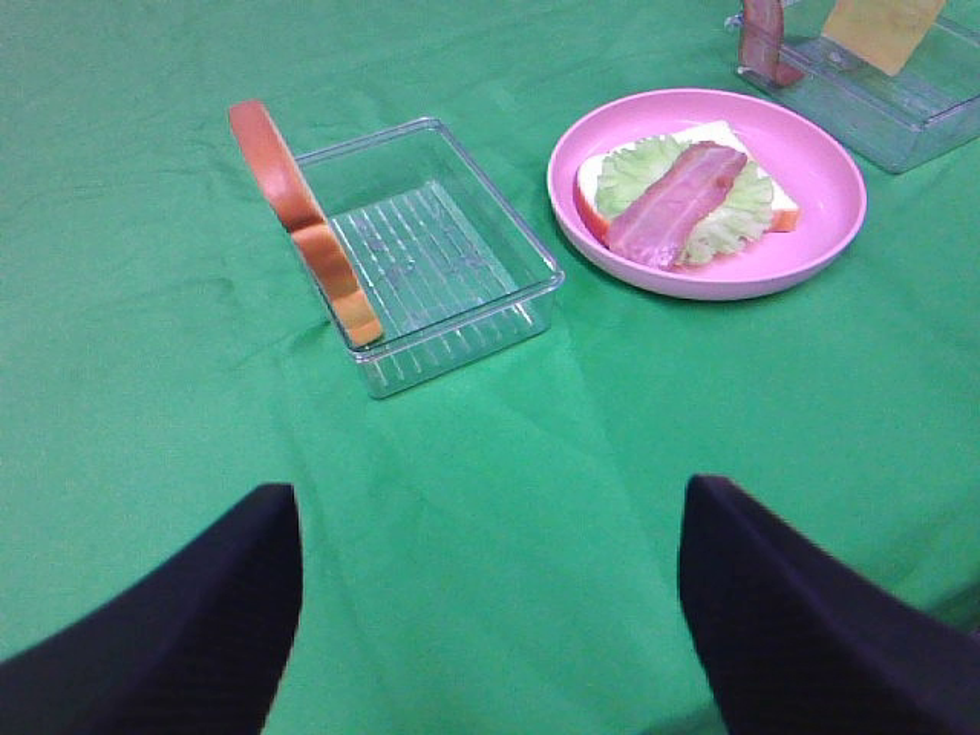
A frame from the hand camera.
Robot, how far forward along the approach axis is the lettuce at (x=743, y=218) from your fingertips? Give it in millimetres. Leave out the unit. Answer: 385
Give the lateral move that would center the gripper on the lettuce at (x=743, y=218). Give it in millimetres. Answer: 173 right
